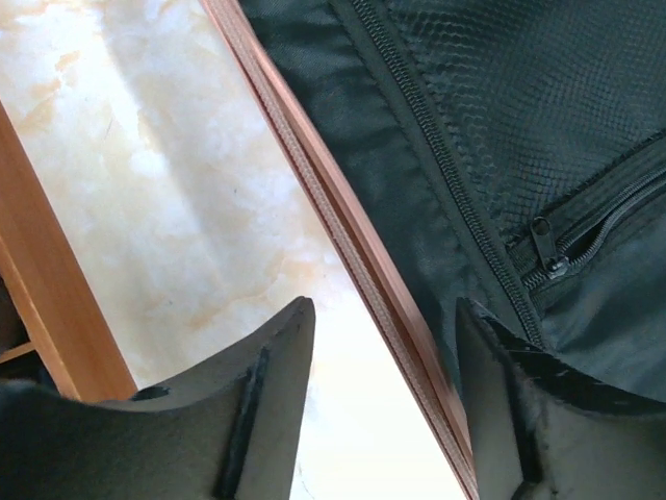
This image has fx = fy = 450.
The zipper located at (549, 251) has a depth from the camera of 0.189 meters.
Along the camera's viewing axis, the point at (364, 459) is 0.251 meters out.
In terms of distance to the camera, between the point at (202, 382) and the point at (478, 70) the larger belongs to the point at (478, 70).
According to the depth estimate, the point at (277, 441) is 0.099 meters from the camera.
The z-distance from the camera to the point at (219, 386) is 0.079 meters.
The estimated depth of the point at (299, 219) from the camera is 0.246 meters.
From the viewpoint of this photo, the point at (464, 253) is 0.175 meters away.
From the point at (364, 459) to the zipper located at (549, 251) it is 0.154 meters.
